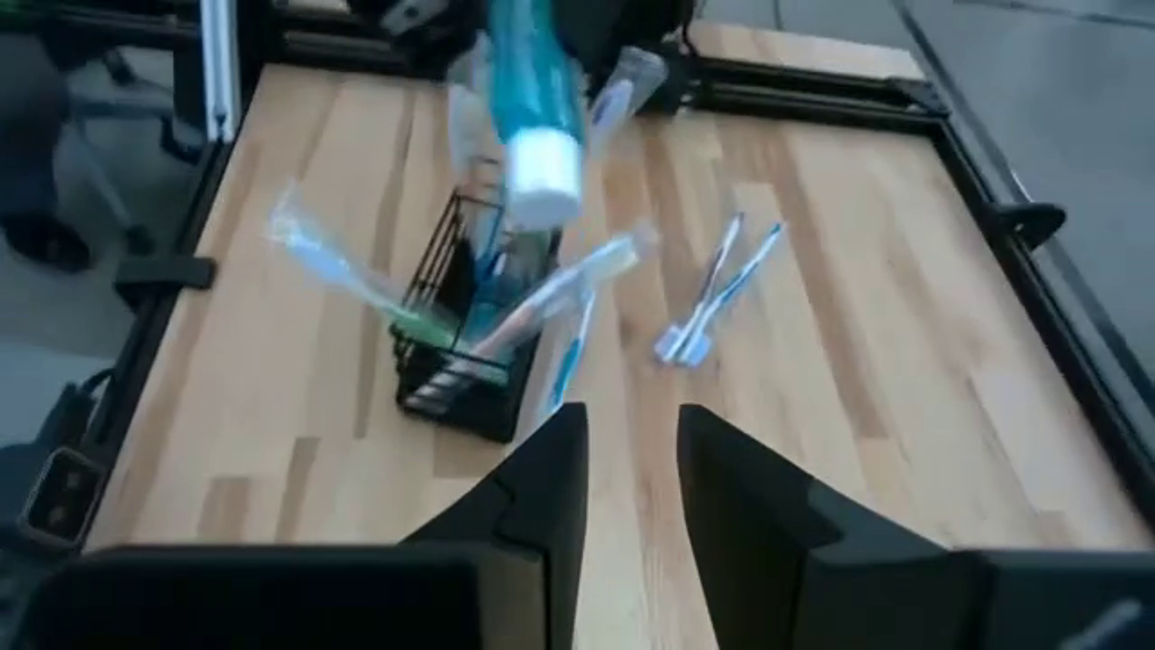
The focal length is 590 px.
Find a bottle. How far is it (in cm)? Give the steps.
Position in the image: (535, 91)
Endpoints: (494, 118), (576, 107)
Apparent span = √((576 - 494)² + (118 - 107)²) = 83 px
True span ≈ 2.4 cm
Depth = focal length · true span / apparent span = 590 · 2.4 / 83 = 17.1 cm
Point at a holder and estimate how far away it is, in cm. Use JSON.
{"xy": [475, 407], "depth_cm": 38.0}
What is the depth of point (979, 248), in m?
0.588
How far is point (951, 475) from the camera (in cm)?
44.0
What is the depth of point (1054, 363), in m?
0.520
